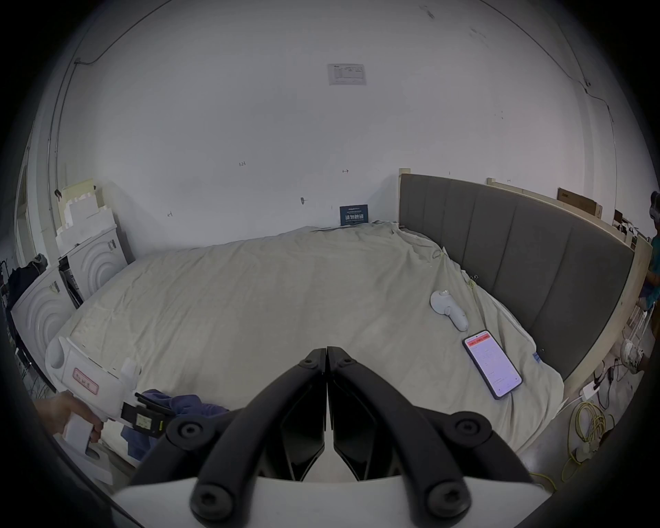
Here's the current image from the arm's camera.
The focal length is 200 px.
> whats closer to the camera the surface at [387, 335] or the surface at [396, 207]
Use a full sentence.
Weighing the surface at [387, 335] against the surface at [396, 207] for camera distance, the nearer is the surface at [387, 335].
> whats closer to the camera the surface at [484, 176] or the surface at [202, 337]
Use a full sentence.
Weighing the surface at [484, 176] against the surface at [202, 337] for camera distance, the nearer is the surface at [202, 337].
> whats closer to the camera the surface at [483, 374] or the surface at [485, 272]
Use a full sentence.
Weighing the surface at [483, 374] against the surface at [485, 272] for camera distance, the nearer is the surface at [483, 374].
> What distance separates the surface at [385, 321] from the camera? Answer in cm. Use a full sentence.
The distance from the camera to the surface at [385, 321] is 43.7 centimetres.
> How much is the distance from the surface at [485, 272] to the surface at [483, 374]? Answer in cm. Use a full sentence.
A string stretched from the surface at [485, 272] to the surface at [483, 374] would measure 29.5 centimetres.
